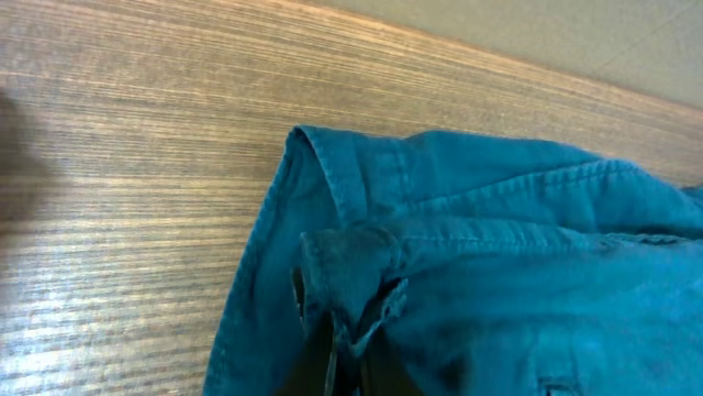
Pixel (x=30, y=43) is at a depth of 114 mm.
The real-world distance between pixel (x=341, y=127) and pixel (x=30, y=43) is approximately 107 mm.
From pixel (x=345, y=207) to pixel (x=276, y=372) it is 55 mm.
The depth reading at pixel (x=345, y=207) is 123 mm.
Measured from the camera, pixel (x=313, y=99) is 149 mm away.
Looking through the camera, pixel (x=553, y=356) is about 131 mm away.
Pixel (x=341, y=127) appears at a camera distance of 148 mm.
